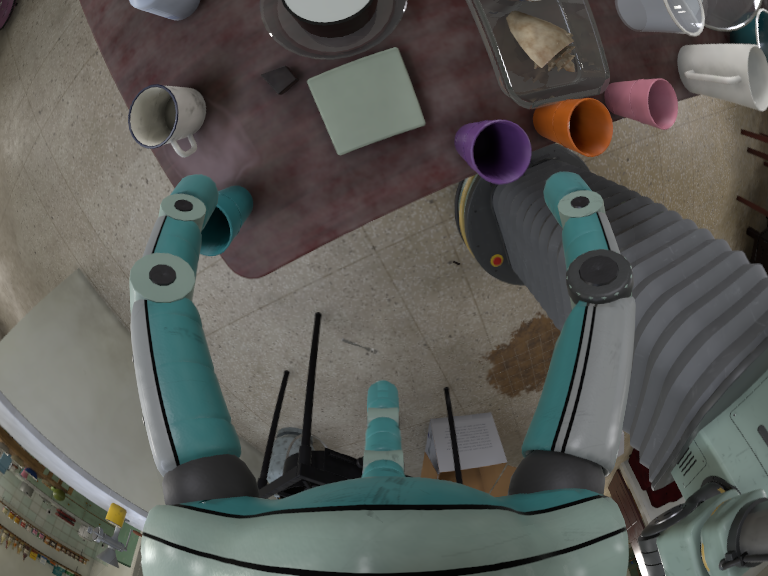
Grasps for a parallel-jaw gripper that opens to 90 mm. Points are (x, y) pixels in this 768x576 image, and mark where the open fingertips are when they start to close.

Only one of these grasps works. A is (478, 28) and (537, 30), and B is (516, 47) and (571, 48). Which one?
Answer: B

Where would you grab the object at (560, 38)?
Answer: [[521, 60], [561, 25]]

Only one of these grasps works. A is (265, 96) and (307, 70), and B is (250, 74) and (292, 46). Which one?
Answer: A

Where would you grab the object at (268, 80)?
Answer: [[262, 66], [300, 91]]

